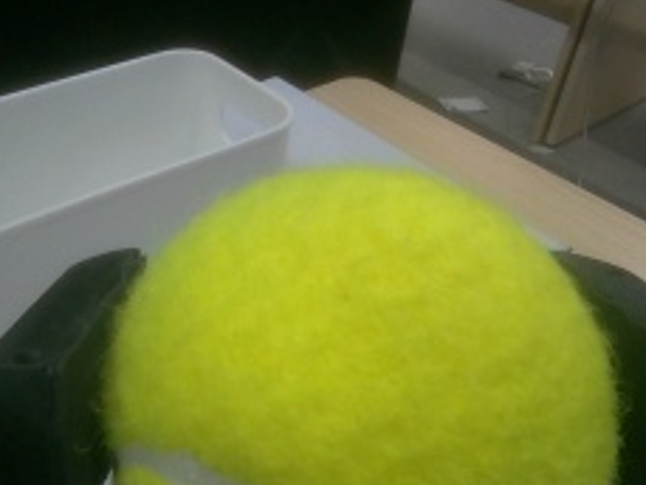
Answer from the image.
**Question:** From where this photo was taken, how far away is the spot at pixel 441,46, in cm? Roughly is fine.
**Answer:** 228 centimetres

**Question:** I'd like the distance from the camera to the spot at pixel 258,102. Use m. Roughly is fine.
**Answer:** 0.31 metres

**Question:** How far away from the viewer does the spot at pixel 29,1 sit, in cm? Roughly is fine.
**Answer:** 108 centimetres

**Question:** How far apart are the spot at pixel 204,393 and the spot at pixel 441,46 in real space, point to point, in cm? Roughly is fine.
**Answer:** 238 centimetres

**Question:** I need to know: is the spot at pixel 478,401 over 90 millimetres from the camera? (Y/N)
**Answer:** N

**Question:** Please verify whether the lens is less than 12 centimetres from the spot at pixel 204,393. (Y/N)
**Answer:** Y

